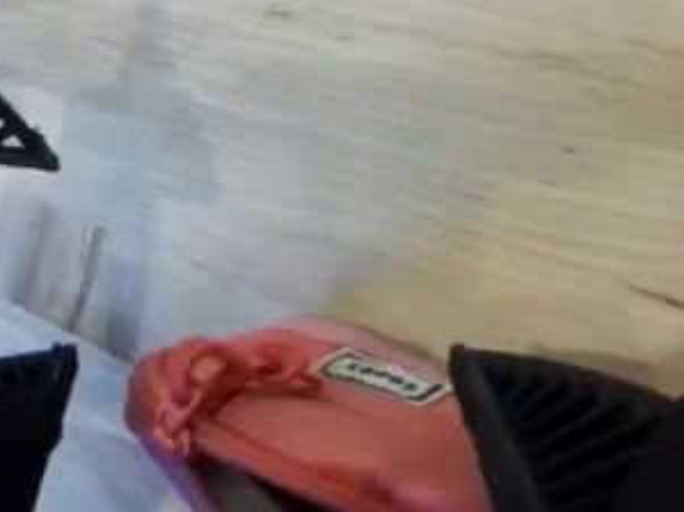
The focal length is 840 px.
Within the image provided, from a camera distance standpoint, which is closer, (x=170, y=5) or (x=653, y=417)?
(x=653, y=417)

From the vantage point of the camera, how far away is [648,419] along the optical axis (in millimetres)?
144

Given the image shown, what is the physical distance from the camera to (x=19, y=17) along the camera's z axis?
37.7 cm

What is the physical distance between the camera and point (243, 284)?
0.306 metres

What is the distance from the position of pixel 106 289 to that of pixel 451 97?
0.509 feet

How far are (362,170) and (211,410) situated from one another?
0.125m

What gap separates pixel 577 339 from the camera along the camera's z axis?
25.6cm

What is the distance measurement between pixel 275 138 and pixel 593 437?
0.193 meters

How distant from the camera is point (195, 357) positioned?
20.1 centimetres

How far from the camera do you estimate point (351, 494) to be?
0.180m

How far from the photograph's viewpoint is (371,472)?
0.185 meters

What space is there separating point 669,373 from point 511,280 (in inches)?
2.04

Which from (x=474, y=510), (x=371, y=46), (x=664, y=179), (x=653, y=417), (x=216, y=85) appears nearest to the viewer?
(x=653, y=417)

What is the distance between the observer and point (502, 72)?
279 millimetres

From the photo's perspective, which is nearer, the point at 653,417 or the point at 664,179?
the point at 653,417

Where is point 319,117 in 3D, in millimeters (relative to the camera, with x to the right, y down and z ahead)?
(-9, -50, 304)

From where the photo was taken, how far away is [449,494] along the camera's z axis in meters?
0.197

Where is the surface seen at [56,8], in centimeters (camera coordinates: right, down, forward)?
(-12.8, -11.1, 36.8)

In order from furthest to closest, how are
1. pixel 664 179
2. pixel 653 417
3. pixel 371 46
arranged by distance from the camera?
pixel 371 46
pixel 664 179
pixel 653 417

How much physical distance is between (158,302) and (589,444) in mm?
212

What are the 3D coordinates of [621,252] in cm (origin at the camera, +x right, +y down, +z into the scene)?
(8.1, -0.1, 25.5)

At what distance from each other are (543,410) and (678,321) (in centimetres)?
10.9

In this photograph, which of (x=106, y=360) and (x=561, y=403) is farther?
(x=106, y=360)
